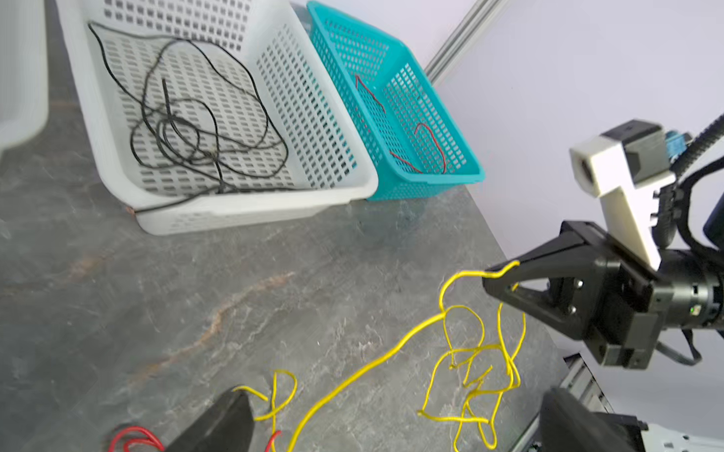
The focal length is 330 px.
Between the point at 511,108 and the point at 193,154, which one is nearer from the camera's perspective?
the point at 193,154

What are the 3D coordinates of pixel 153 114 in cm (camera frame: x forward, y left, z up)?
(40.1, 23.5, 11.9)

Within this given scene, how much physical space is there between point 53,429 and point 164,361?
0.229 feet

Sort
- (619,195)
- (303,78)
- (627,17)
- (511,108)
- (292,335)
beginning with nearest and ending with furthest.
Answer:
(619,195)
(292,335)
(303,78)
(627,17)
(511,108)

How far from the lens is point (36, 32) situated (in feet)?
0.860

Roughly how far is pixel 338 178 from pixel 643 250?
325 millimetres

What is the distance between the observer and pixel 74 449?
0.809ft

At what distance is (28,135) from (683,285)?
0.435 metres

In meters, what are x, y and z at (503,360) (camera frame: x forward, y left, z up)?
(0.539, -0.236, -0.208)

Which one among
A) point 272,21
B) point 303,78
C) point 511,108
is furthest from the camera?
point 511,108

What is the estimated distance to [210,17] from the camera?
0.478 meters

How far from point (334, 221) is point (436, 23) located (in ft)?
1.862

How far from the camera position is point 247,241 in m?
0.395

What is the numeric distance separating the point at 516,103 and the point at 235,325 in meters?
0.714

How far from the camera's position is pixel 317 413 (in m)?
0.341

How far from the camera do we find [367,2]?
0.660 metres

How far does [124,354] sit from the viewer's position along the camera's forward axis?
11.23 inches

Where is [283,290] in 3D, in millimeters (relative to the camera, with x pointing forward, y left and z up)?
(388, 87, -68)

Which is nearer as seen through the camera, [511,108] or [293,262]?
[293,262]

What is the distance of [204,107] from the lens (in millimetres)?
448

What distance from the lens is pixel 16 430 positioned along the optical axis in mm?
238

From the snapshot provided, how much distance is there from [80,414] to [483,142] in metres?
0.808

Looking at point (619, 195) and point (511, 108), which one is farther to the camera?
point (511, 108)
